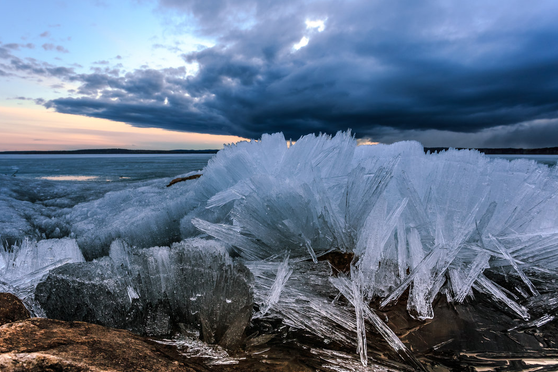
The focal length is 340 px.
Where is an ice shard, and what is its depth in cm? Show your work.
Location: (157, 291)
Edge pixels: (37, 286), (252, 294)
Size in the image = √((252 − 37)² + (294 − 286)²) = 215 px
Real size ≈ 48.0 cm
Distance = focal length × real size / size in the image = 340 × 48.0 / 215 = 75.9 cm
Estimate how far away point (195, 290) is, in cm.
75.8
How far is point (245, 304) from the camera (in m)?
0.741
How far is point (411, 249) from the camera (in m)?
0.830
